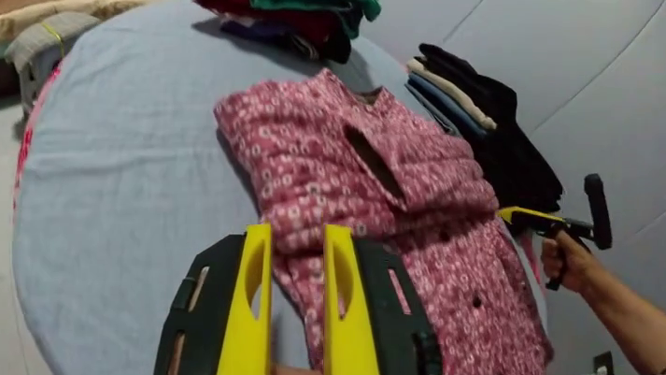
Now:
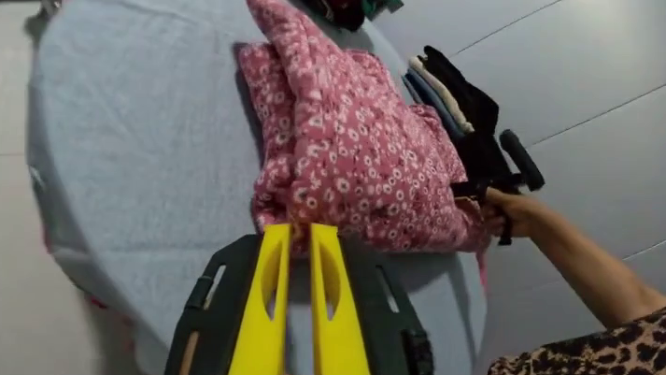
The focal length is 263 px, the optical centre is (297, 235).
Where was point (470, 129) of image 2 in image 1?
[492, 125]
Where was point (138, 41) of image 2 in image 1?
[117, 225]
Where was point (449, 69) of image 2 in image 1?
[454, 64]
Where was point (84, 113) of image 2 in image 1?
[103, 356]
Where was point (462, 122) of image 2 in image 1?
[482, 119]
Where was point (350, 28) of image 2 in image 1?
[340, 60]
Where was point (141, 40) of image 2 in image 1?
[119, 222]
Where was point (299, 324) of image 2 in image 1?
out of view
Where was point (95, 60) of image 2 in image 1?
[82, 278]
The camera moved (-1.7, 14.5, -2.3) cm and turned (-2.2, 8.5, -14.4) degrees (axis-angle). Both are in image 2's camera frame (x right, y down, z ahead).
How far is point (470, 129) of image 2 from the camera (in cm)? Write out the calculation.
Match in image 1: (492, 125)
Lens distortion: too large to triangulate
Depth by eye ≈ 74.8 cm
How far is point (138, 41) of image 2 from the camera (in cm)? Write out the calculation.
Match in image 1: (117, 225)
Lens distortion: too large to triangulate
Depth by eye ≈ 20.5 cm
